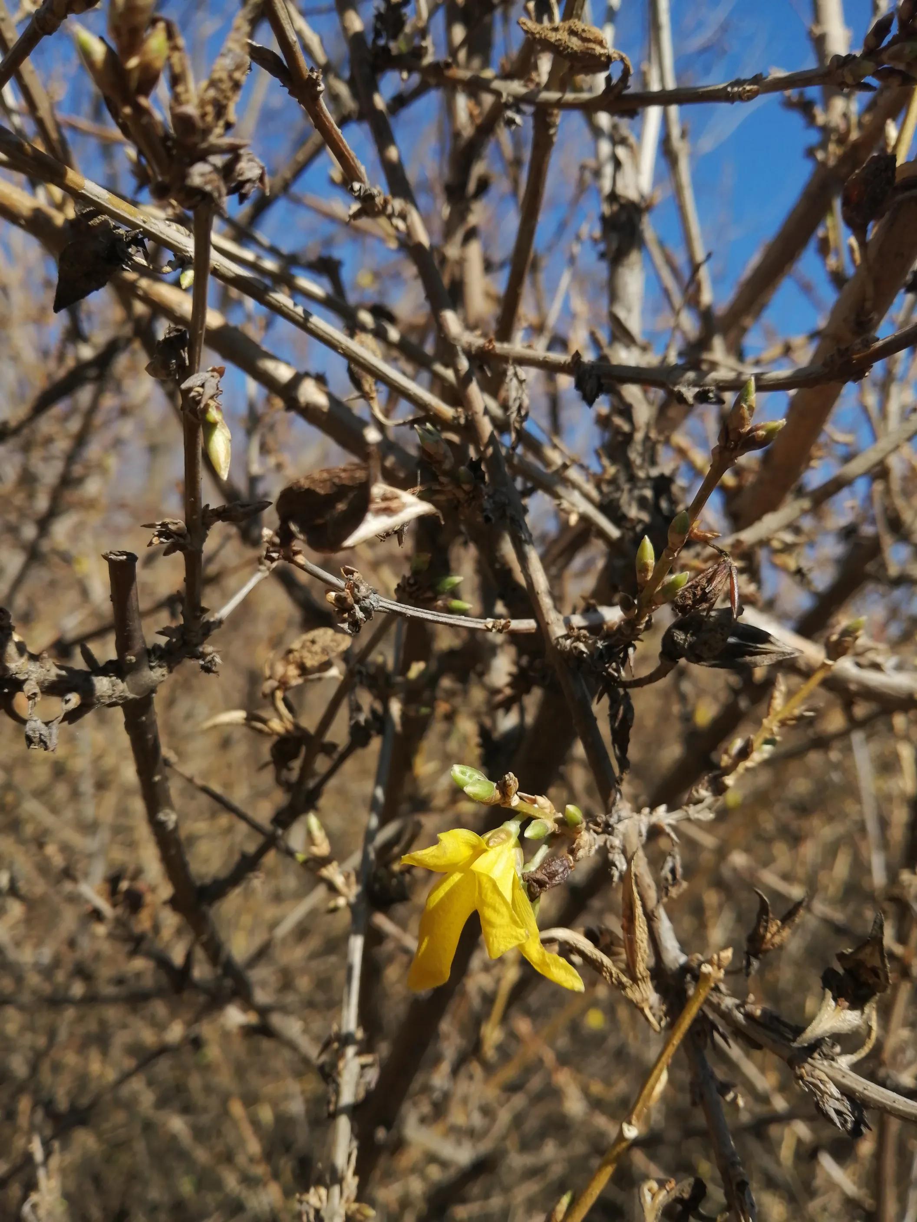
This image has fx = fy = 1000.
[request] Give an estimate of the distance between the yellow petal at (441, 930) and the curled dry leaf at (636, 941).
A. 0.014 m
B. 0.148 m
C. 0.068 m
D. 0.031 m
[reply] D. 0.031 m
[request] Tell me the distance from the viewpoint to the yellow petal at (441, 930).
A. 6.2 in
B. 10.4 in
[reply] A. 6.2 in
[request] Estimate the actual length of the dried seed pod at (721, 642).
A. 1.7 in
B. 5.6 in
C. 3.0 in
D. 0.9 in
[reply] D. 0.9 in
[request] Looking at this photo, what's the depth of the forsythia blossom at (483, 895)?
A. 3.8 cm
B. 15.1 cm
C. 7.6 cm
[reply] B. 15.1 cm
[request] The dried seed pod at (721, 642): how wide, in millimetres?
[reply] 10 mm
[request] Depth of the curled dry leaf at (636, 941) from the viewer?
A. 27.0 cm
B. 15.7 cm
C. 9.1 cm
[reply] B. 15.7 cm
